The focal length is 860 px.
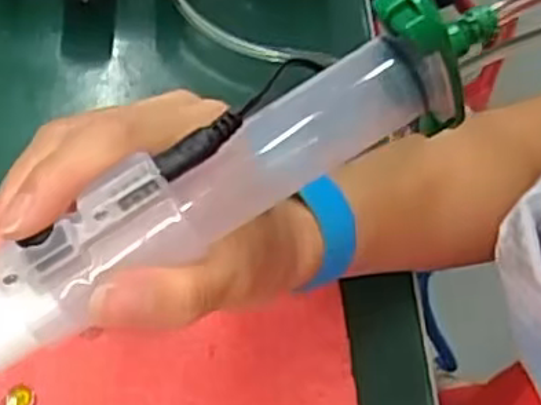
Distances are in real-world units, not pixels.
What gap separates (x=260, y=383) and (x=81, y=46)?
0.216 m

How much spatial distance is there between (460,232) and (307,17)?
178 mm

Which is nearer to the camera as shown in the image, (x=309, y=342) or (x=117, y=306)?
(x=117, y=306)

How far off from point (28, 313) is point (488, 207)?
0.212m

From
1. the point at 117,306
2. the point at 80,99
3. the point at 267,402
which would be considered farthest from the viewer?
the point at 80,99

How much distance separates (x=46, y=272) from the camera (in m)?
0.228

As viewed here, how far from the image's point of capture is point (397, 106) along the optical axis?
0.247 meters

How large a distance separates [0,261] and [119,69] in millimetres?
232

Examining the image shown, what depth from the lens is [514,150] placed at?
0.376 m

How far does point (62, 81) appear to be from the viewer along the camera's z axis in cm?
43.3

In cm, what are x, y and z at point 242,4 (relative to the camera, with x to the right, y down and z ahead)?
(-1.6, -11.1, 48.3)

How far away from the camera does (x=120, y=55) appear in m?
0.445

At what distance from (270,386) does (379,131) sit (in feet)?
0.485

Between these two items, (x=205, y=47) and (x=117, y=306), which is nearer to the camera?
(x=117, y=306)

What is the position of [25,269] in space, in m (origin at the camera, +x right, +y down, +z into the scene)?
(-0.066, 0.018, 0.227)

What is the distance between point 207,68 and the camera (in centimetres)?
46.0

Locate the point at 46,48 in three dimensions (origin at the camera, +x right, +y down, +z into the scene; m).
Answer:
(-0.118, -0.081, 0.445)

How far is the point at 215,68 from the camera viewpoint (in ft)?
1.509

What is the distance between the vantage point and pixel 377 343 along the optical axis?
377 millimetres

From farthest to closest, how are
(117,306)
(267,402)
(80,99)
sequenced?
1. (80,99)
2. (267,402)
3. (117,306)

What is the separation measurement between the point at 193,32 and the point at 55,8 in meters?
0.075

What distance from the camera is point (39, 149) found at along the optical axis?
0.797 feet
